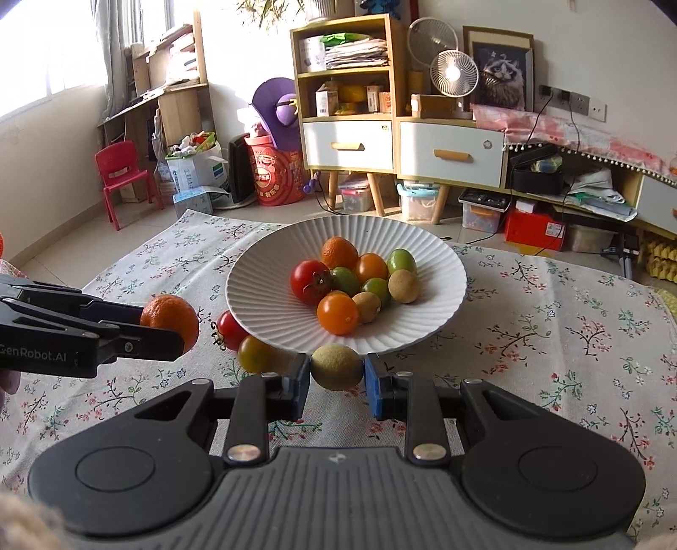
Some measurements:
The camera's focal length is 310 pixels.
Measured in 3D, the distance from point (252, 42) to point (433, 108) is 1022 mm.
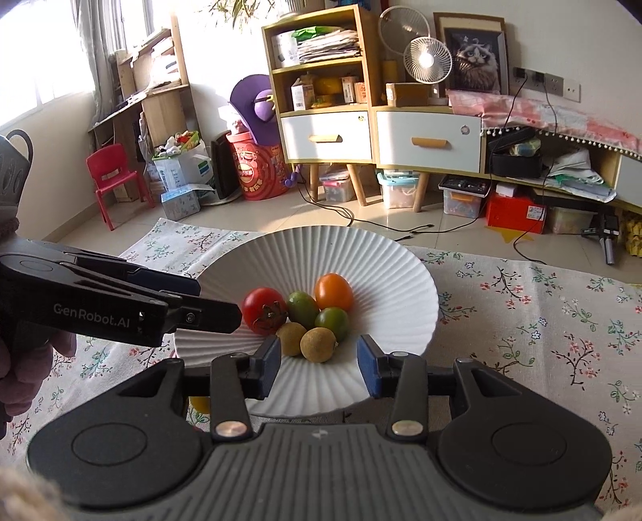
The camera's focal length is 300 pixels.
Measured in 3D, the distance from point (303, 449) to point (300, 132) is 1150 mm.
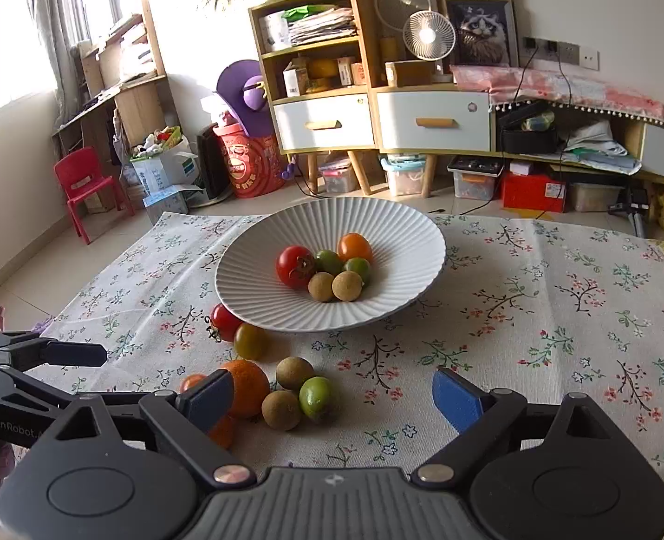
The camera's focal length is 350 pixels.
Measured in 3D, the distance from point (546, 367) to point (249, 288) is 249 mm.
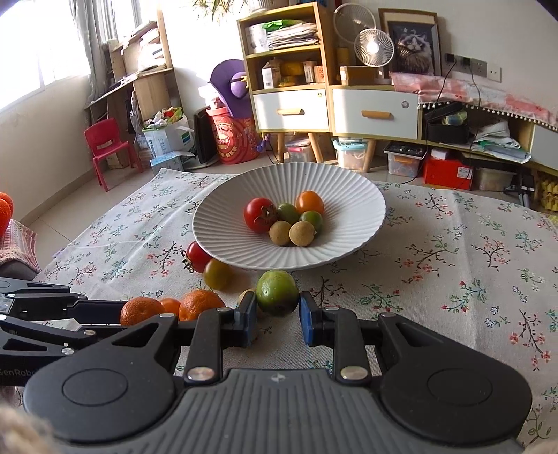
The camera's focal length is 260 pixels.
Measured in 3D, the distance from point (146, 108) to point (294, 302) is 1835 mm.
